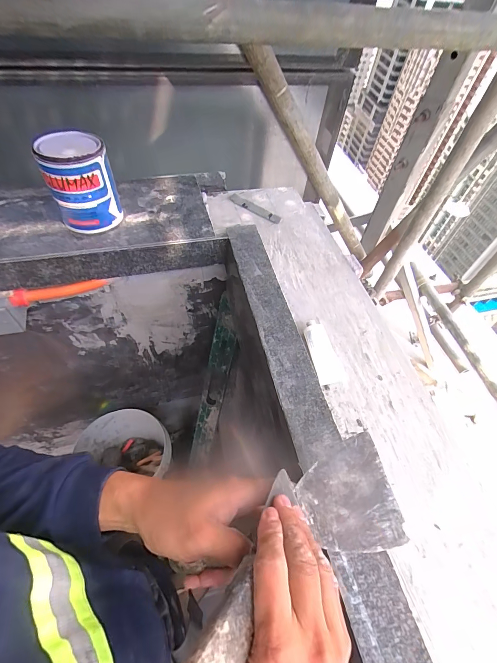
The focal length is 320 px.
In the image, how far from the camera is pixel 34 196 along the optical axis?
0.60m

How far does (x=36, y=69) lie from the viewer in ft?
2.03

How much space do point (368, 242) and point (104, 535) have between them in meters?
1.38

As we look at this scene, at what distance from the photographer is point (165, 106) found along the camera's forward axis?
748 mm

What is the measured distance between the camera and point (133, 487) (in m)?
0.27

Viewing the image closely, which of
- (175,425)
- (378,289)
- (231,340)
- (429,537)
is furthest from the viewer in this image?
(175,425)

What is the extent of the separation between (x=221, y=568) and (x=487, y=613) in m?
0.28

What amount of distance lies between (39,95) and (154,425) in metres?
0.96

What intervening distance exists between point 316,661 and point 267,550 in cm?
5.8

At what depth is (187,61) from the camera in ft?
2.14

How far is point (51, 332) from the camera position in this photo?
69.4 centimetres

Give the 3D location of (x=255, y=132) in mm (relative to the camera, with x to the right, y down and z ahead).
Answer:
(19, -588, 943)

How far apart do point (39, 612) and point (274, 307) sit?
1.329 feet

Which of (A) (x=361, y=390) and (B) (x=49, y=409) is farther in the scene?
(B) (x=49, y=409)

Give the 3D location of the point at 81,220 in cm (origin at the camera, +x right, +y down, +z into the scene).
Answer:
(-28.0, -18.6, 53.4)

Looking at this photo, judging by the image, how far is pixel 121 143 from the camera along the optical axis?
0.83 m

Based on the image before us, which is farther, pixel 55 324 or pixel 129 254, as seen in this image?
pixel 55 324

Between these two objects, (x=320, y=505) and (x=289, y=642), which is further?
(x=320, y=505)

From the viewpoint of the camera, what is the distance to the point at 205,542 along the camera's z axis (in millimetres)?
232

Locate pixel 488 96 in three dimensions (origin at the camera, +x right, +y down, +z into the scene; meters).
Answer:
(0.537, -0.524, 0.712)

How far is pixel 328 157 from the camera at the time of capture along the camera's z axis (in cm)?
102.4

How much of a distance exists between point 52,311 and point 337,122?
2.963 feet

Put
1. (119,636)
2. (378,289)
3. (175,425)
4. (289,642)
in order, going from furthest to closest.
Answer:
(175,425), (378,289), (119,636), (289,642)
